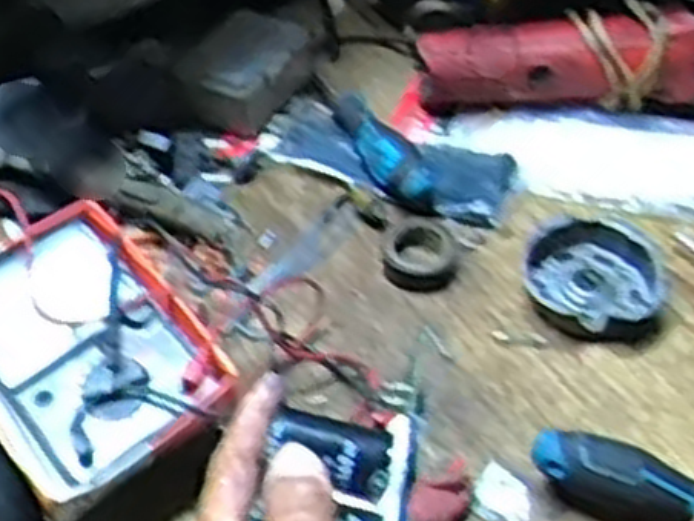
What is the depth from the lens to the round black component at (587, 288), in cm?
71.7
